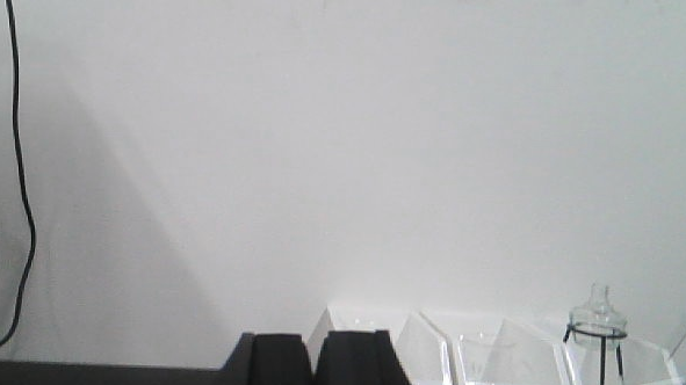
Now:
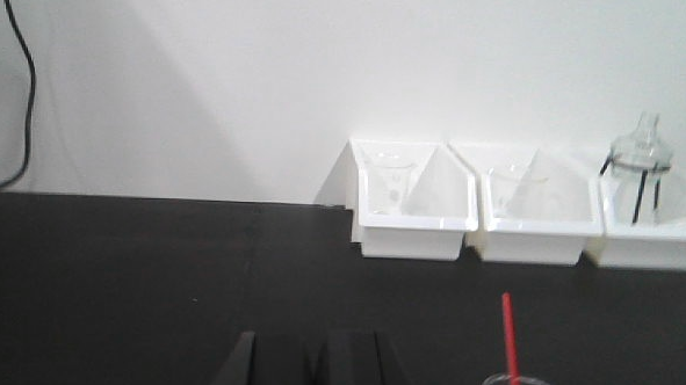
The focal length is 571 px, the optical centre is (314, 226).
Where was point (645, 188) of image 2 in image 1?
[607, 354]
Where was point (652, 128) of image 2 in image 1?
[604, 297]
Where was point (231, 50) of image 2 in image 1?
[220, 225]
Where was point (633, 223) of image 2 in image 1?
out of view
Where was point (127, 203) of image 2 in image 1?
[106, 369]
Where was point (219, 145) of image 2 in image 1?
[203, 312]
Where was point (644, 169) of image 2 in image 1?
[603, 336]
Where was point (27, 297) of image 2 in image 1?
out of view
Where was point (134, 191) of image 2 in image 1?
[114, 358]
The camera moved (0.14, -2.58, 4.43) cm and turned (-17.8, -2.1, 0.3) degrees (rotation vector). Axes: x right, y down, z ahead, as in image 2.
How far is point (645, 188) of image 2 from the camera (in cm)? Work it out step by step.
In image 1: (607, 354)
Lens distortion: small
Corrected for the turn = (607, 354) rotated by (17.8, 2.1, -0.3) degrees = (628, 174)
Parallax in x = 628 - 645 = -17 px
Pixels from centre = 628 - 314 = 314 px
Depth = (focal length × move right - pixels from centre × move ahead) / parallax = (571 × 0.14 - 314 × 4.43) / (-17) = (79.94 - 1391.02) / (-17) = -1311.08 / (-17) = 77.1 cm
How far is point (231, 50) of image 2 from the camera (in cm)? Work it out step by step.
In image 1: (220, 225)
Lens distortion: small
Corrected for the turn = (220, 225) rotated by (17.8, 2.1, -0.3) degrees = (237, 43)
Parallax in y = 43 - 50 = -7 px, too small to triangulate
Depth by eye ≈ 85.5 cm
